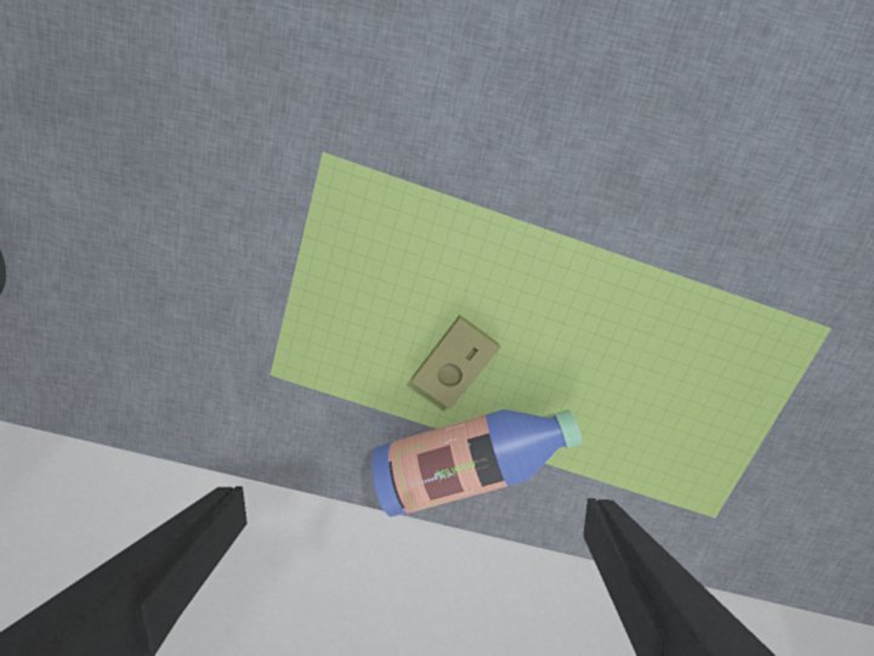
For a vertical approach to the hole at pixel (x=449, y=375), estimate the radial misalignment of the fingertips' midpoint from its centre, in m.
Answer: 0.041
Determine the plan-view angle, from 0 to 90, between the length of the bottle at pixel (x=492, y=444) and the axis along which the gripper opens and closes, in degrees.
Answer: 20
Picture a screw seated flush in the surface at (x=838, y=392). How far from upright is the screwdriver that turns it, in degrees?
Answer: 0
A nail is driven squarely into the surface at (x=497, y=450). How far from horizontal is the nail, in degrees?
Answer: 60
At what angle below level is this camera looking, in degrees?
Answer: 76
